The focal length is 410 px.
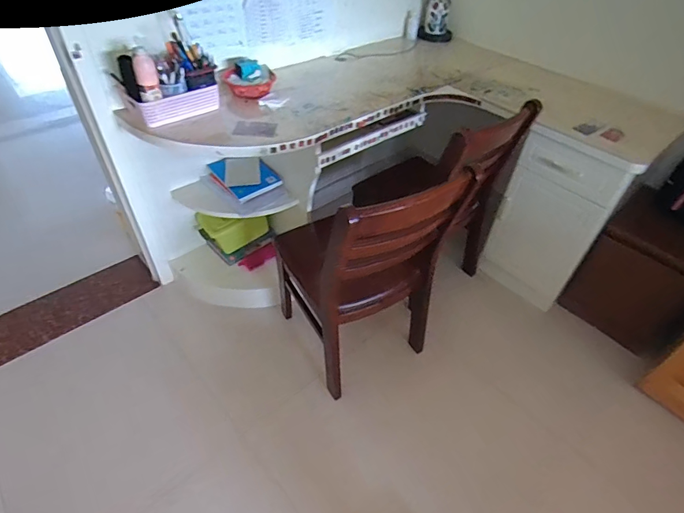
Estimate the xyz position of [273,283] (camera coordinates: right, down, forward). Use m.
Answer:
(-0.282, 0.114, 1.736)

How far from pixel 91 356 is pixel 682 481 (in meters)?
2.285

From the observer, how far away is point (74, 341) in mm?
1654

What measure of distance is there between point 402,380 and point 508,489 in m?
0.536

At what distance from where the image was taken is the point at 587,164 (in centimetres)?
131.9

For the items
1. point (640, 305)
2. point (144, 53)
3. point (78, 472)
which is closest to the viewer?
point (144, 53)

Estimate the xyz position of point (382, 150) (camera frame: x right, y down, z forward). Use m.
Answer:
(0.232, -0.602, 2.337)

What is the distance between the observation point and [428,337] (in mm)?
1670

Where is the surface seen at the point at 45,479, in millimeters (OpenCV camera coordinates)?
(-901, 681, 1296)

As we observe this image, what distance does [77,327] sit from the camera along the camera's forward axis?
1690 millimetres

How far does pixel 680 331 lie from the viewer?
1.653m

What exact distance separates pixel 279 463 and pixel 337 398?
0.289 meters

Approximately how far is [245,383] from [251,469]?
34.2 centimetres

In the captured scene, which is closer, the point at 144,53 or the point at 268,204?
the point at 144,53

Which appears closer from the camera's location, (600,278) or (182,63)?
(182,63)

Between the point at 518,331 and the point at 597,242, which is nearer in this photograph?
the point at 597,242

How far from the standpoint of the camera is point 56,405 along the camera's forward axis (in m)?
1.505

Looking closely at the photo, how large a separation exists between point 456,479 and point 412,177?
1.158 metres

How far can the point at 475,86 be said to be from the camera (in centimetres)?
152.4

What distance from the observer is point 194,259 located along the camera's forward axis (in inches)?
68.58

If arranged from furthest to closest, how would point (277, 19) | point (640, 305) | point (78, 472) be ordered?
1. point (640, 305)
2. point (277, 19)
3. point (78, 472)

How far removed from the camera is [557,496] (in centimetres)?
143.7

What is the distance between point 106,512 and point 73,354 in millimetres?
646
